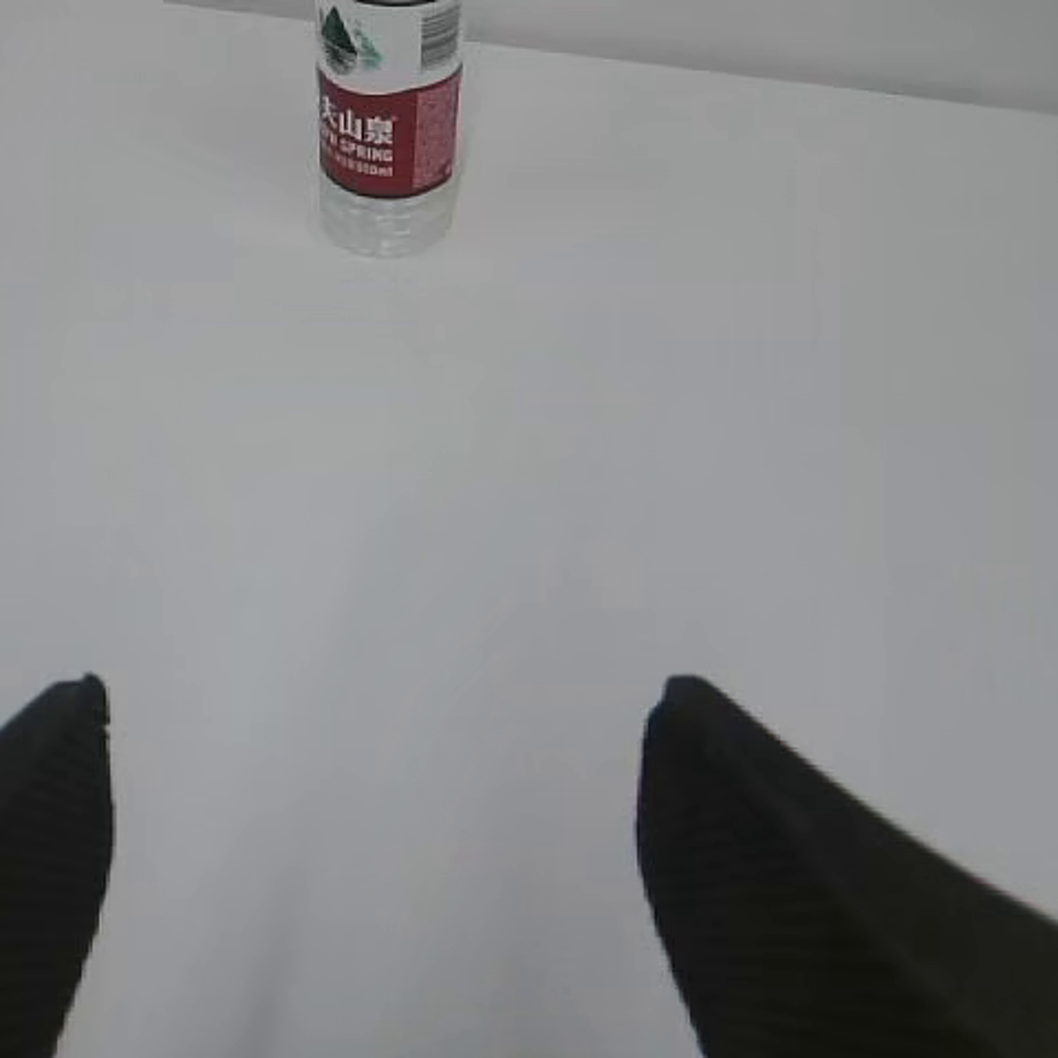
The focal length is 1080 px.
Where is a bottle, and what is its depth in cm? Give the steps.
Location: (386, 54)
Edges: (320, 128), (455, 128)
Size in pixels = 455 − 320 = 135 px
Physical size ≈ 5.7 cm
Depth = focal length × physical size ÷ size in pixels = 1080 × 5.7 ÷ 135 = 45.6 cm
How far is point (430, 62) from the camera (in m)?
0.426
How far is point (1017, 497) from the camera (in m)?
0.420
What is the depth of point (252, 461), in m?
0.423
